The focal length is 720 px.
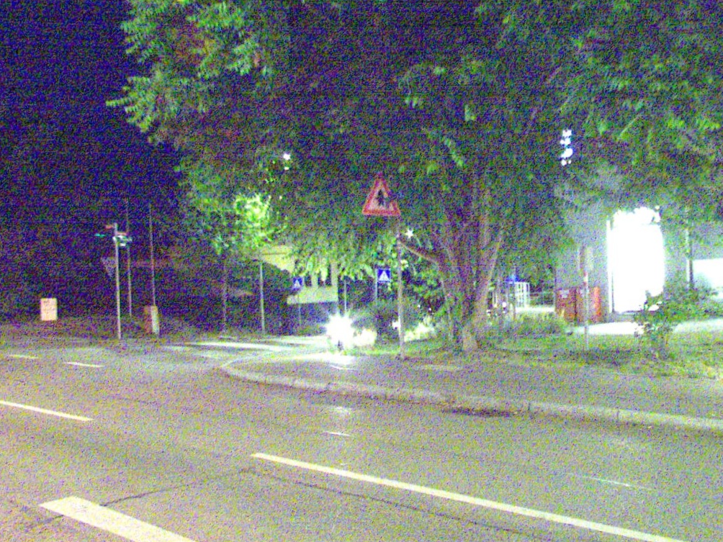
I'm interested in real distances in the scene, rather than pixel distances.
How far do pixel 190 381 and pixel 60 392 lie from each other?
205cm

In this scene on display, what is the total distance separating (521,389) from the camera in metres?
9.02

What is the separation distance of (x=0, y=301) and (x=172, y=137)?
23385mm

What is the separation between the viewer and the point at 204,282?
1553 inches

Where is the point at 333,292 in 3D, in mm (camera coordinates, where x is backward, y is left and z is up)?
(-49972, 1837, -1453)

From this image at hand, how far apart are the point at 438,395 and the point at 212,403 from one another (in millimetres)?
2990

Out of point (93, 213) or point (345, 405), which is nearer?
point (345, 405)

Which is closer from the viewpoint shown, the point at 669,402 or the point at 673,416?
the point at 673,416

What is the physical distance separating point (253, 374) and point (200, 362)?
18.6ft

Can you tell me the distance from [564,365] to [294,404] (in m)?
4.29

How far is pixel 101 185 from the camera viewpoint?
109 feet

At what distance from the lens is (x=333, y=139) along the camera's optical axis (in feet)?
39.8

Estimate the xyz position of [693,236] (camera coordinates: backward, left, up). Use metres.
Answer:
(-12.80, -6.10, 0.61)

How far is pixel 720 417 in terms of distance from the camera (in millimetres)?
6906

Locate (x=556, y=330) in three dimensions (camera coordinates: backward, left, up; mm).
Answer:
(-18897, -5248, -1553)

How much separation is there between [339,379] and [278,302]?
31.3m

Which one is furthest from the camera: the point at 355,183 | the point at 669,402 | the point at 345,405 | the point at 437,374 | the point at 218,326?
the point at 218,326

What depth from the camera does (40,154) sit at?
99.8 feet

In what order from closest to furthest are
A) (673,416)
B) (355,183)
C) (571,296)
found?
1. (673,416)
2. (355,183)
3. (571,296)

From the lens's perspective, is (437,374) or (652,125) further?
(437,374)

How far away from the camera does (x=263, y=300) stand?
39.5 m

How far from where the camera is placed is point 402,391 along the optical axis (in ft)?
31.1

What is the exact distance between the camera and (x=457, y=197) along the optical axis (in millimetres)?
12467
